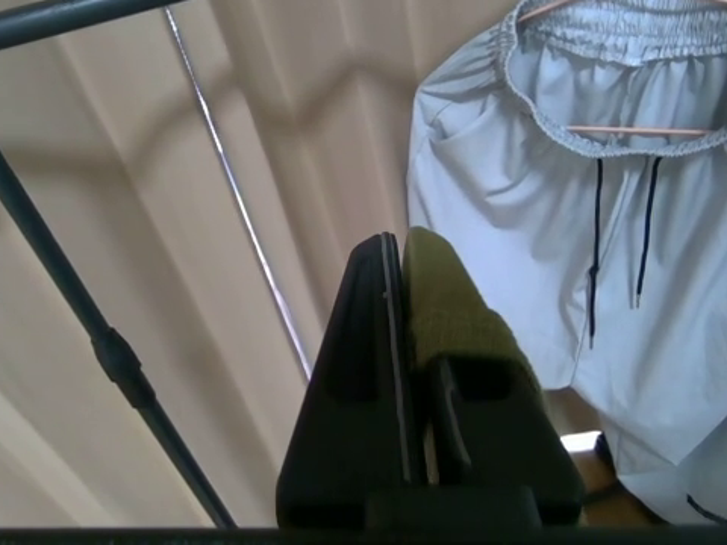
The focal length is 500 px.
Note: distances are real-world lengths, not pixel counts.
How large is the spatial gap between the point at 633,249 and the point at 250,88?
17.66 inches

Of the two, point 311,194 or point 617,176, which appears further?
point 311,194

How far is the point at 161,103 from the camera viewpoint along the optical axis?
1.738 ft

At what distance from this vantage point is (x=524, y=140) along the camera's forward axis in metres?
0.537

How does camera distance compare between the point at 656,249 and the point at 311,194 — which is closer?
the point at 656,249

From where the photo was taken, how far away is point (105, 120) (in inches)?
22.50

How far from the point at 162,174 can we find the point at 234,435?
49.1cm

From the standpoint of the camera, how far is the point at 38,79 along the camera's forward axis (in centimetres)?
51.6

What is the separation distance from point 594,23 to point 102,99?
0.513 metres

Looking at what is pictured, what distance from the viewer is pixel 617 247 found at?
0.529m

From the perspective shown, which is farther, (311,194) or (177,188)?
(311,194)

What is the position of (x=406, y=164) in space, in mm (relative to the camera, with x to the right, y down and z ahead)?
(57, -143, 651)

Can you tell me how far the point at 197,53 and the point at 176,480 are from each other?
76.2 cm

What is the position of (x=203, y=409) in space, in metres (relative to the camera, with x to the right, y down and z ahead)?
(-0.259, 0.222, 0.811)

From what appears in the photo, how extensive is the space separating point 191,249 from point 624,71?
53.6 centimetres

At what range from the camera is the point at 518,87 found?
52.8cm

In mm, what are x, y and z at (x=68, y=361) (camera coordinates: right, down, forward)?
(-418, 126, 705)

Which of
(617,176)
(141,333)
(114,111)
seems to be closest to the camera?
(617,176)

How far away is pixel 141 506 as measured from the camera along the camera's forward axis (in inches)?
34.99

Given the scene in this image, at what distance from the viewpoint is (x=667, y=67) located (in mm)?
439

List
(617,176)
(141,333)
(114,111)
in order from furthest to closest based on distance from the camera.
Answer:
(141,333), (114,111), (617,176)

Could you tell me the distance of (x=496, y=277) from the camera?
672 millimetres

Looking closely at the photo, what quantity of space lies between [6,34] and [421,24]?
425mm
